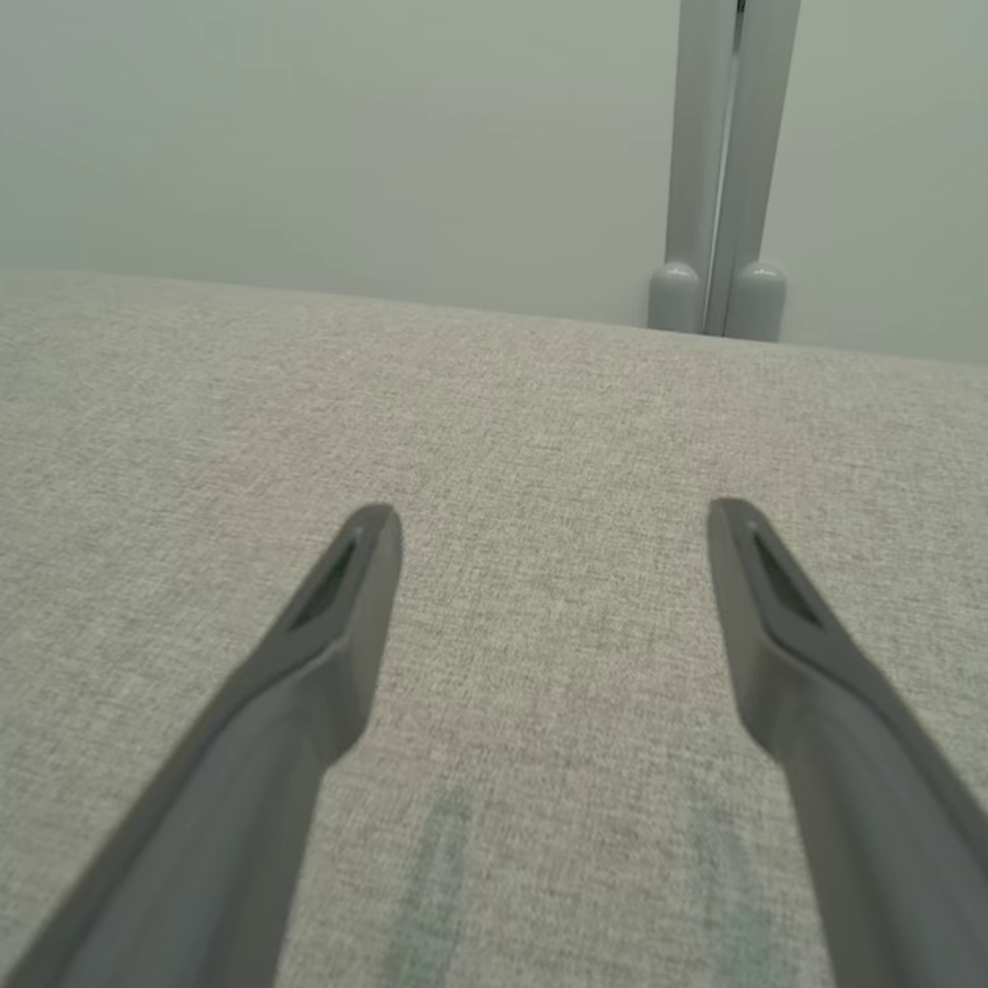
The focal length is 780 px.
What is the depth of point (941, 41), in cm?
43.1
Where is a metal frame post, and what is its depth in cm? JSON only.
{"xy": [708, 134], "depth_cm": 51.7}
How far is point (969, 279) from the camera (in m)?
0.510
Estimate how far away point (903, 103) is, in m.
0.460
